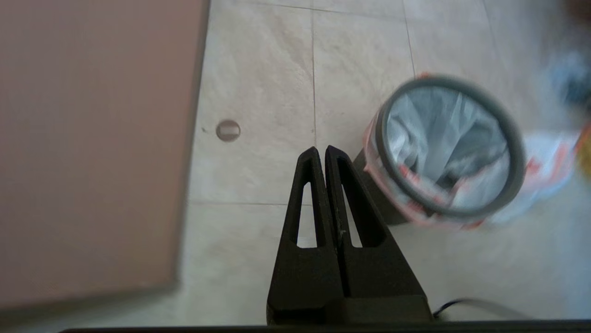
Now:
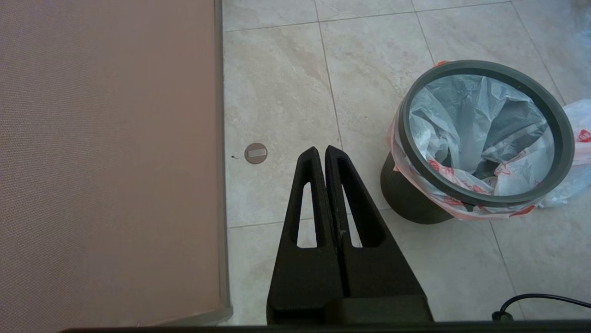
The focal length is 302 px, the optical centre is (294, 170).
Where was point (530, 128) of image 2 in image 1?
[491, 149]
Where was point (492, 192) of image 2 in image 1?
[450, 203]
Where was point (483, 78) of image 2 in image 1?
[459, 95]
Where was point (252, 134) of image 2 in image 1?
[227, 110]
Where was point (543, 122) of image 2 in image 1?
[503, 145]
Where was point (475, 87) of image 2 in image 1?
[451, 103]
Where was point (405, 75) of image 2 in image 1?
[386, 79]
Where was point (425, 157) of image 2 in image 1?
[396, 162]
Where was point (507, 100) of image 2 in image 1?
[476, 120]
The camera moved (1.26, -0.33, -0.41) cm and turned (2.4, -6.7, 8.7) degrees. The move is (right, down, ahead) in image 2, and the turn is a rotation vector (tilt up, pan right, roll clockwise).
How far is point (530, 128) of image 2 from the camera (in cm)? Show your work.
Match in image 1: (491, 149)
Lens distortion: small
Corrected for the turn = (491, 149) rotated by (-2.4, 6.7, -8.7) degrees = (539, 125)
Parallax in x = 539 - 530 = 9 px, too small to triangulate
Depth ≈ 49.8 cm
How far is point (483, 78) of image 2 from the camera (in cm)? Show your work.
Match in image 1: (459, 95)
Lens distortion: small
Corrected for the turn = (459, 95) rotated by (-2.4, 6.7, -8.7) degrees = (492, 75)
Parallax in x = 492 - 483 = 9 px, too small to triangulate
Depth ≈ 51.9 cm
